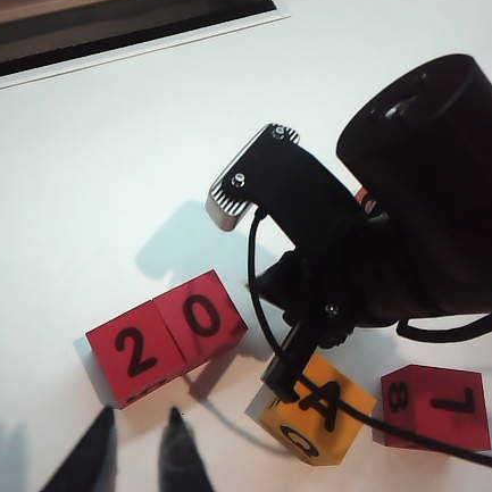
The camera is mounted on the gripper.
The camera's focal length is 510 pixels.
depth of the yellow cube at <319, 432> - 0.334 metres
the pinkish-red block at <433, 401> breadth - 0.047 metres
width of the red cube at <134, 349> - 0.050 metres
the red cube at <134, 349> camera range - 0.346 metres
